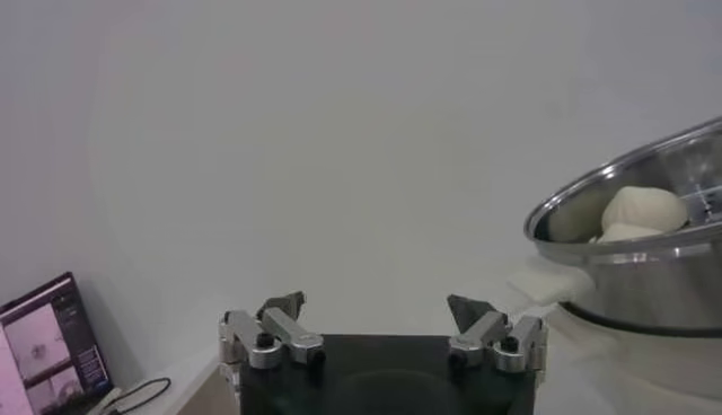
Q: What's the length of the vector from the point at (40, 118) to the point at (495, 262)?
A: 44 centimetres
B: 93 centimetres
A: B: 93 centimetres
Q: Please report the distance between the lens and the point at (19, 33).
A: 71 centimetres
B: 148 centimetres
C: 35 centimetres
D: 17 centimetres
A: A: 71 centimetres
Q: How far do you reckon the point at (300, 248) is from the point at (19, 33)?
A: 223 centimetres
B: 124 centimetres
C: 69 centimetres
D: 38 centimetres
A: C: 69 centimetres
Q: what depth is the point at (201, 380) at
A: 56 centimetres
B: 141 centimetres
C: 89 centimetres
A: A: 56 centimetres
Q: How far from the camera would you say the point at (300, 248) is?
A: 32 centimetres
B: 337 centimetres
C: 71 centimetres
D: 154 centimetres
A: C: 71 centimetres
